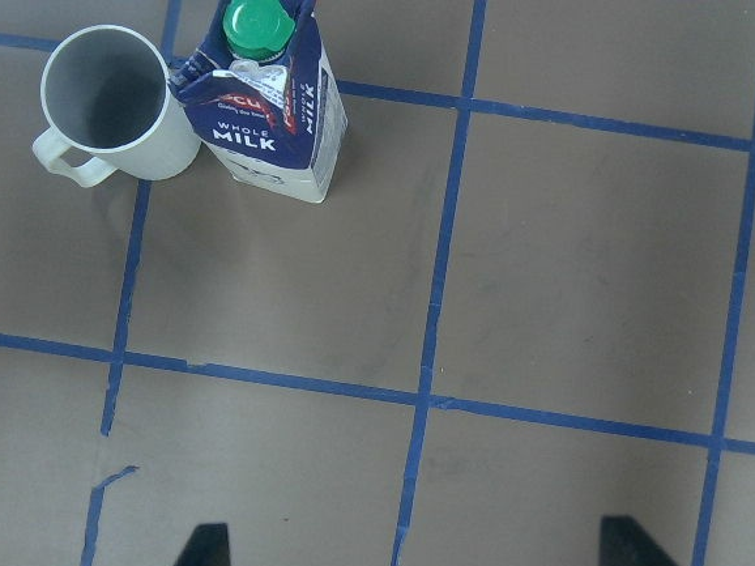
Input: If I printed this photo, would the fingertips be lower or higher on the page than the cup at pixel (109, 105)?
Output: lower
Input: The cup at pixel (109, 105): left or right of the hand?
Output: left
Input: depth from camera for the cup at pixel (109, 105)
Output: approximately 46.1 centimetres
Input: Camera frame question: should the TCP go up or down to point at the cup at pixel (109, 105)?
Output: up
